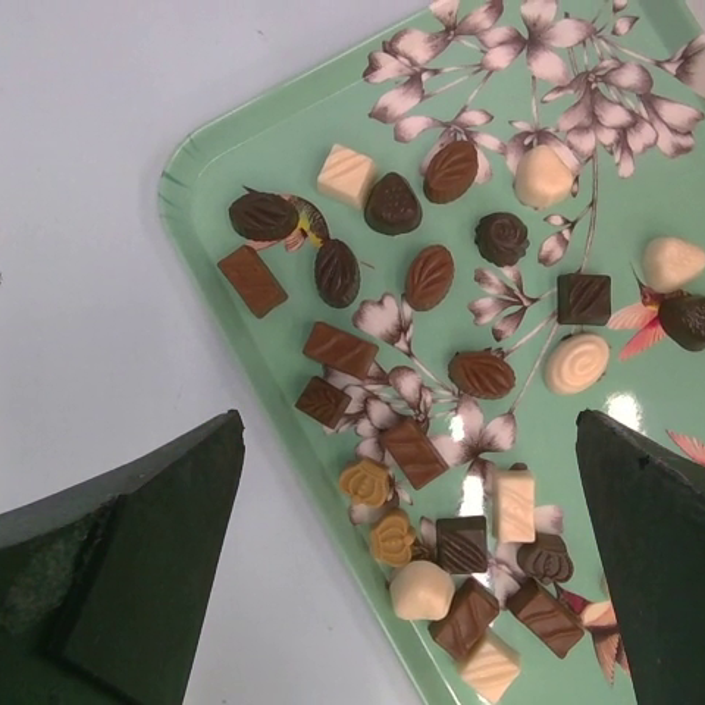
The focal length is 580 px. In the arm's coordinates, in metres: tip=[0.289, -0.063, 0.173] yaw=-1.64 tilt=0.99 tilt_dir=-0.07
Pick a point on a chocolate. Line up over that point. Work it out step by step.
Chocolate: pixel (244, 268)
Going straight down, the gripper lands at: (409, 422)
Offset right in the image ≈ -0.086 m
Offset up in the image ≈ 0.080 m
Image right, in the arm's axes = (cos(yaw), sin(yaw)) = (cos(-1.64), sin(-1.64)) = (-0.069, -0.998)
Image up, in the arm's axes = (-sin(yaw), cos(yaw)) = (0.998, -0.069)
Move = offset right × image right + offset up × image up = -0.086 × (-0.069, -0.998) + 0.080 × (0.998, -0.069) = (0.086, 0.080) m
Target = tip + move = (0.289, -0.063) + (0.086, 0.080) = (0.375, 0.017) m
Distance to move = √(0.086² + 0.080²) = 0.117 m
Lined up to begin with (within 0.02 m)? 0.117 ≥ 0.02, so no
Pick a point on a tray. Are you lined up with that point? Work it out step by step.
Tray: pixel (701, 176)
Going straight down, the gripper lands at: (409, 422)
Offset right in the image ≈ 0.164 m
Offset up in the image ≈ 0.136 m
Image right, in the arm's axes = (cos(yaw), sin(yaw)) = (cos(-1.64), sin(-1.64)) = (-0.069, -0.998)
Image up, in the arm's axes = (-sin(yaw), cos(yaw)) = (0.998, -0.069)
Move = offset right × image right + offset up × image up = 0.164 × (-0.069, -0.998) + 0.136 × (0.998, -0.069) = (0.124, -0.173) m
Target = tip + move = (0.289, -0.063) + (0.124, -0.173) = (0.413, -0.236) m
Distance to move = √(0.124² + (-0.173)²) = 0.213 m
Lined up (within 0.02 m)? 0.213 ≥ 0.02, so no
